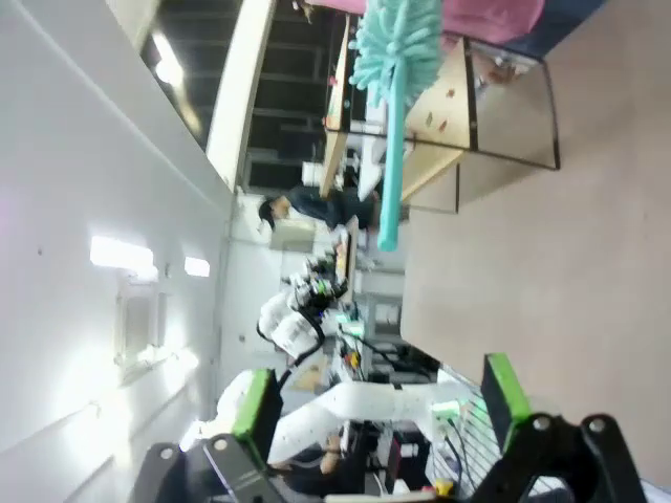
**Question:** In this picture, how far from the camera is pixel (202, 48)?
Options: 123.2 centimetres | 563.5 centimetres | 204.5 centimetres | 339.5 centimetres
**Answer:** 563.5 centimetres

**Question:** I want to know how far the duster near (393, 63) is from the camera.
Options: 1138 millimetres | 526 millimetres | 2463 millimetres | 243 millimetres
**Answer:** 243 millimetres

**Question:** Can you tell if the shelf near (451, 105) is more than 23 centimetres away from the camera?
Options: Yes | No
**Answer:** Yes

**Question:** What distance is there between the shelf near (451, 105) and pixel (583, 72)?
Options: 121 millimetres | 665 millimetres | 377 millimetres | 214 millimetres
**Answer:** 214 millimetres

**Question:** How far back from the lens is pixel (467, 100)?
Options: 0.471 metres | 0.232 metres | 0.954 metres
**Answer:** 0.471 metres

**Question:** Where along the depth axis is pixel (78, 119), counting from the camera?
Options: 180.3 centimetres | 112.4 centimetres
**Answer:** 180.3 centimetres

